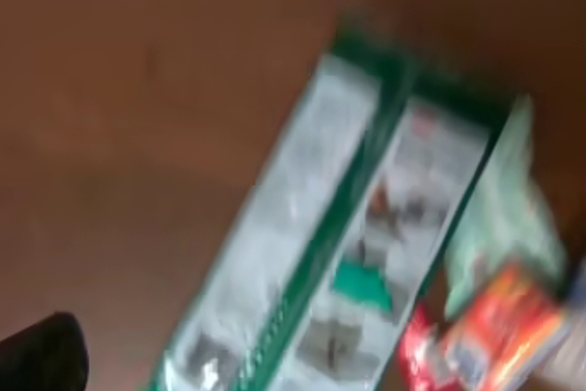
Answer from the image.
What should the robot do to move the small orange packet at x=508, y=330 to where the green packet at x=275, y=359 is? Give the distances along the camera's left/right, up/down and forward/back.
Left by 14.4 centimetres; down by 2.4 centimetres; forward by 1.8 centimetres
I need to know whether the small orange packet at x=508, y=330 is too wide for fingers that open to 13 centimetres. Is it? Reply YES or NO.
NO
